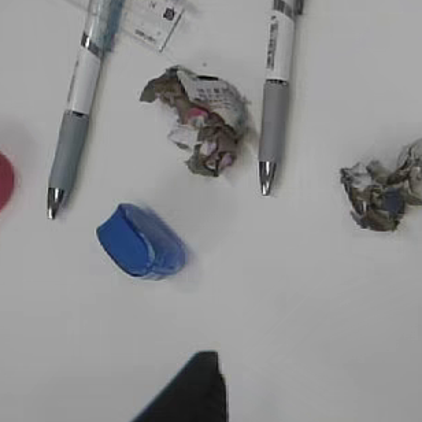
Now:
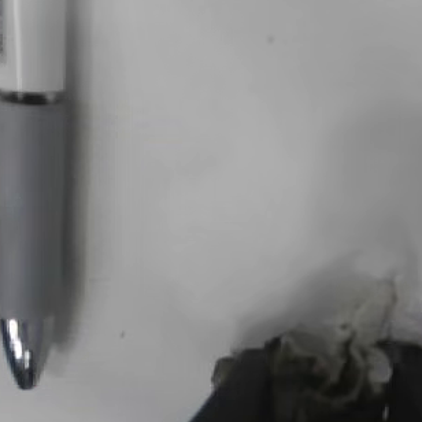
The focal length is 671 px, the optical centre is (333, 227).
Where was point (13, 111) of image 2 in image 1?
[274, 85]
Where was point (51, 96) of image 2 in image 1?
[285, 83]
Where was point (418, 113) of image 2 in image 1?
[410, 83]
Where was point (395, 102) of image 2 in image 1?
[402, 80]
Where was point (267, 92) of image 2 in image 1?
[357, 80]
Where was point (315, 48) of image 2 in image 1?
[373, 64]
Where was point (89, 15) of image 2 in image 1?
[298, 60]
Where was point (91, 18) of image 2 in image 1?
[298, 61]
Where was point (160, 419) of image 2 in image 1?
[314, 216]
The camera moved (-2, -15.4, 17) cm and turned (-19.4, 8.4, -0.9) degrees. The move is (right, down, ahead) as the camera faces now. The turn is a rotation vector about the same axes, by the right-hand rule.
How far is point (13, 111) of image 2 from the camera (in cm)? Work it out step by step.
Same point in image 1: (274, 85)
Lens distortion: small
Without the rotation = (274, 85) rotated by (19.4, -8.4, 0.9) degrees = (160, -192)
Shift in y = -192 − 111 = -303 px
Pixels from centre = -192 − 227 = -419 px
Depth = (focal length × move down − pixels from centre × move ahead) / shift = (671 × (-15.4) − (-419) × 17) / (-303) = (-10333.4 − (-7123)) / (-303) = -3210.4 / (-303) = 10.6 cm
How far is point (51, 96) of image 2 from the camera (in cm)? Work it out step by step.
Same point in image 1: (285, 83)
Lens distortion: small
Without the rotation = (285, 83) rotated by (19.4, -8.4, 0.9) degrees = (173, -194)
Shift in y = -194 − 96 = -290 px
Pixels from centre = -194 − 227 = -421 px
Depth = (focal length × move down − pixels from centre × move ahead) / shift = (671 × (-15.4) − (-421) × 17) / (-290) = (-10333.4 − (-7157)) / (-290) = -3176.4 / (-290) = 11.0 cm
